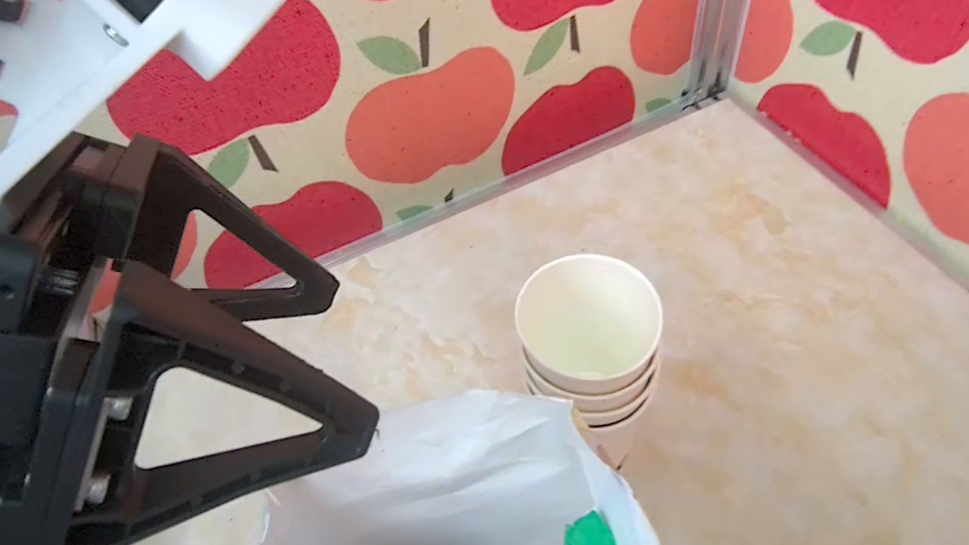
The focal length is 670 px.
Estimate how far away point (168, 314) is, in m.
0.159
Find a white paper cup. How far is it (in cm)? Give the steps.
Location: (588, 316)
Edges: (516, 328), (662, 321)
Apparent size = √((662 − 516)² + (328 − 321)²) = 146 px
True size ≈ 9.0 cm
Distance = focal length × true size ÷ apparent size = 670 × 9.0 ÷ 146 = 41.3 cm
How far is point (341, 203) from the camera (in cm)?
70.2
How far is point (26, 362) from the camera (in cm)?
14.8
